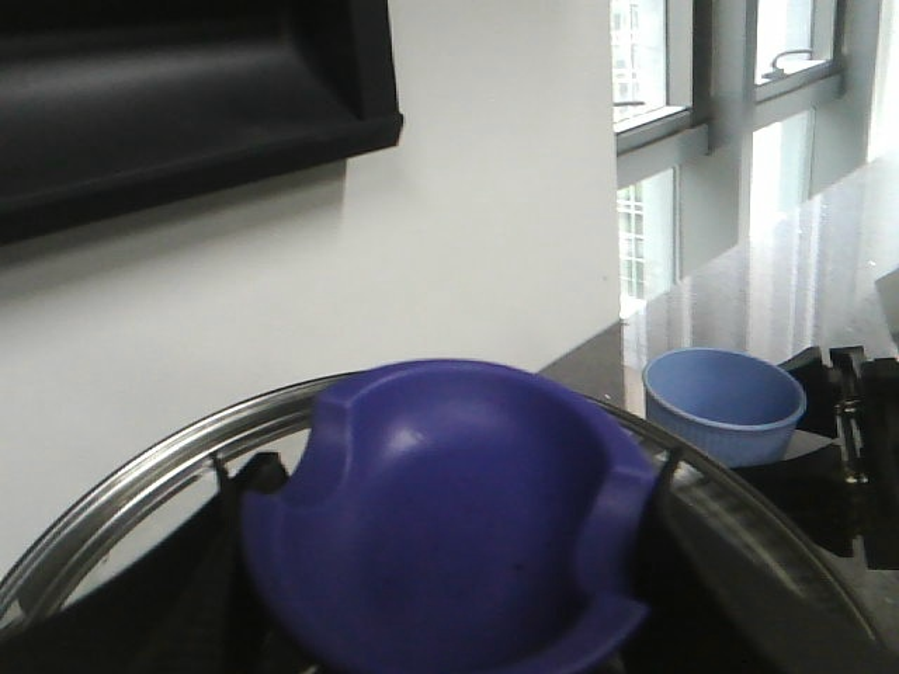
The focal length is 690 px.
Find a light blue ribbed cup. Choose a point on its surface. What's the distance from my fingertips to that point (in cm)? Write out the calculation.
Where the fingertips would meet: at (448, 505), depth ~ 11.6 cm
Light blue ribbed cup: at (732, 403), depth ~ 39.5 cm
Ahead = object depth - fingertip depth = 39.5 - 11.6 = 27.9 cm
Right of the fingertips ~ 16.0 cm
Down from the fingertips ~ 2.1 cm
Total distance = sqrt(ahead**2 + right**2 + down**2) = sqrt(27.9**2 + 16.0**2 + 2.1**2) = 32.2 cm
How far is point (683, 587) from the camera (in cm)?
9.7
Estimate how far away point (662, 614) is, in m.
0.102
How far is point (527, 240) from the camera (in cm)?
73.6
